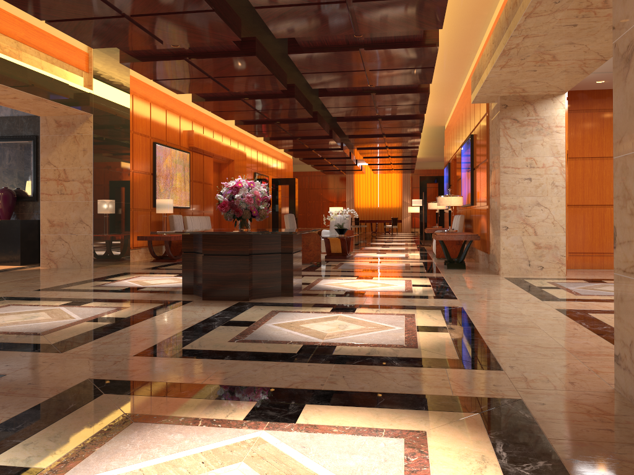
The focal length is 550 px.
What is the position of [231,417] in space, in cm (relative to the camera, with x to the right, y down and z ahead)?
(-38, 90, 245)

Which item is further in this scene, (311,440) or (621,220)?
(621,220)

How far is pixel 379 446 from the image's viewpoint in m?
2.13

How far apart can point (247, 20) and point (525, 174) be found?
16.7 feet

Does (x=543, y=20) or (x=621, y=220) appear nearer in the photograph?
(x=621, y=220)

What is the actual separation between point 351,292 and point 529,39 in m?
3.37

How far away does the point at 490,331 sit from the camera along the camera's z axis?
4.25 metres

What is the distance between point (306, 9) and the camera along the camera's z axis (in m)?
6.30

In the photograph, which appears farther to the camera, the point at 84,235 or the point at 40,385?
the point at 84,235

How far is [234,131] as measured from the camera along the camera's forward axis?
1807cm

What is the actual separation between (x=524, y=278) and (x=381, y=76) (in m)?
4.02

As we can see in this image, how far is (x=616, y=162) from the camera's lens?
280 centimetres

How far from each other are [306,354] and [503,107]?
20.1 ft

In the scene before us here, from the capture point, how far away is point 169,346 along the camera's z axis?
12.5 feet

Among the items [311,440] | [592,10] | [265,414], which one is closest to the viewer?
[311,440]

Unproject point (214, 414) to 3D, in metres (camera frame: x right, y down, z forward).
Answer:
(-0.46, 0.90, 2.49)

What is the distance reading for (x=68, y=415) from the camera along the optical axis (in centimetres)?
247

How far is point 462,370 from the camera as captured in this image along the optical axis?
3173 millimetres

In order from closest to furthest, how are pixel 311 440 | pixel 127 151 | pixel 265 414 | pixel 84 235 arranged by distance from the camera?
1. pixel 311 440
2. pixel 265 414
3. pixel 84 235
4. pixel 127 151

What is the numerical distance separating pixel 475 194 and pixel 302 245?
141 inches

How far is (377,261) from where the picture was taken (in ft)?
36.0

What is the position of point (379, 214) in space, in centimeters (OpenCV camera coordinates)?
(378, -4, 3300)

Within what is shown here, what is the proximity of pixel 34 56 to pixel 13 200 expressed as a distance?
3743mm
